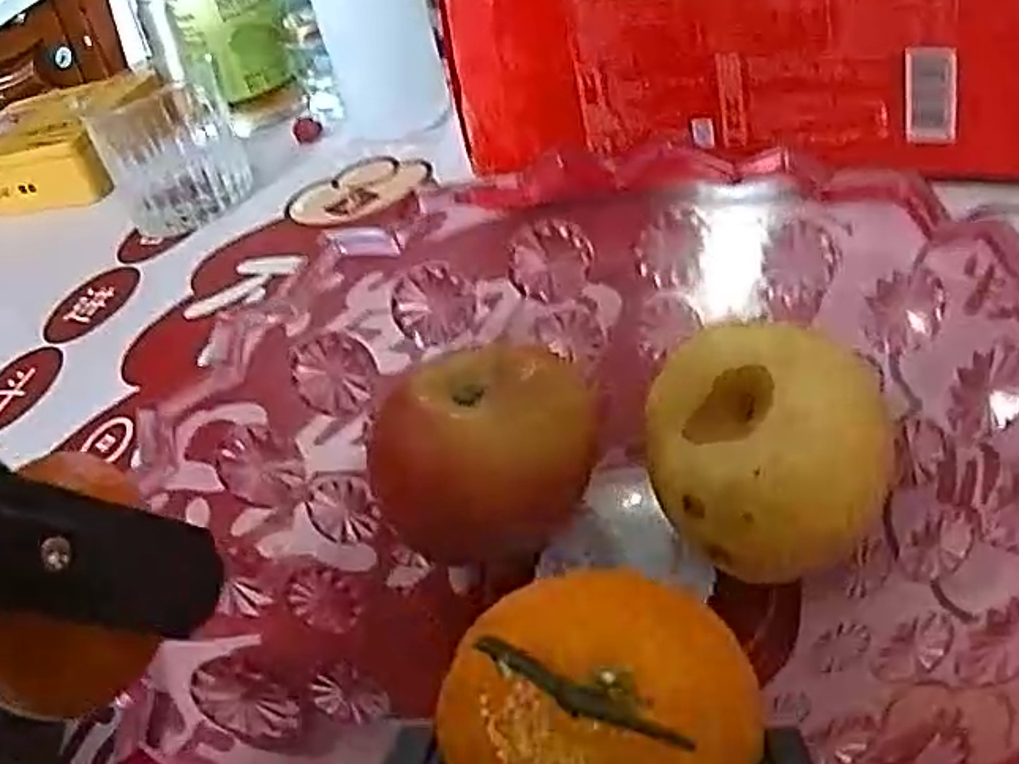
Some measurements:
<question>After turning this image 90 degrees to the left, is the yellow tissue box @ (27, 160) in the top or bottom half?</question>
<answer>bottom</answer>
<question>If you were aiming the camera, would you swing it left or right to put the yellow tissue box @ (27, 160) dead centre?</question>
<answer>left</answer>
